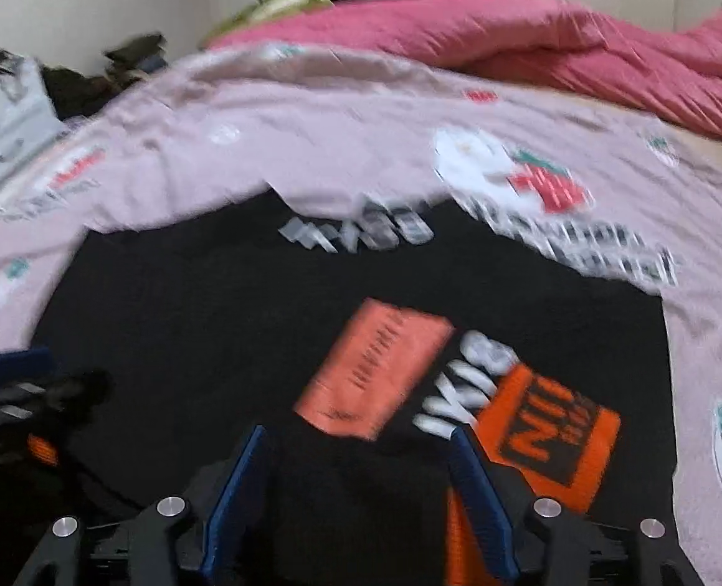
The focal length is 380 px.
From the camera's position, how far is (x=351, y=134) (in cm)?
37.2

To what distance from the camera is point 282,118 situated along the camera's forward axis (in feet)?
1.33

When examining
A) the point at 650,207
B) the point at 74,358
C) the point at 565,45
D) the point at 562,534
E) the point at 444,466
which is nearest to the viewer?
the point at 562,534

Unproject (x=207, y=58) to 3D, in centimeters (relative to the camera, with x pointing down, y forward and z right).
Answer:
(-38.6, 49.8, -24.2)

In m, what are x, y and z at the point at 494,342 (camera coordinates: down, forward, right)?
(0.021, 0.157, 0.058)

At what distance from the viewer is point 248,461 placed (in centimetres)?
9.2

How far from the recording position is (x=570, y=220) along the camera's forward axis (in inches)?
10.12

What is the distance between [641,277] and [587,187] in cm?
12.5

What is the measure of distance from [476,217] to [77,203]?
398mm

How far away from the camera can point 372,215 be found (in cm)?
25.8

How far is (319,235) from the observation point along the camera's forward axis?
0.793 feet

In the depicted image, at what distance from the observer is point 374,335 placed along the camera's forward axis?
171 millimetres

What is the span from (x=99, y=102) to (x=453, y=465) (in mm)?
1896

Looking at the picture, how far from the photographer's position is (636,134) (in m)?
0.42

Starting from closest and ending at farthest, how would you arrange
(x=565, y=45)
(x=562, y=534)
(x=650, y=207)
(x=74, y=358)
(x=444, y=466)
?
(x=562, y=534) → (x=444, y=466) → (x=74, y=358) → (x=650, y=207) → (x=565, y=45)

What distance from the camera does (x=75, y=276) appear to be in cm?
22.2

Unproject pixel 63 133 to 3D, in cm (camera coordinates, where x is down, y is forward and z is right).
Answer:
(-71.6, 113.7, -123.2)

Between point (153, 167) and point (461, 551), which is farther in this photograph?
point (153, 167)

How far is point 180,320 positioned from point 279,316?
57mm

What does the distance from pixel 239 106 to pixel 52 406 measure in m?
0.43

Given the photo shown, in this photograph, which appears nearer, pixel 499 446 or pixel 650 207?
pixel 499 446

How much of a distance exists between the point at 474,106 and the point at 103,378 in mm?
494

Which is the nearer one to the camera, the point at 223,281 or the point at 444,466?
the point at 444,466
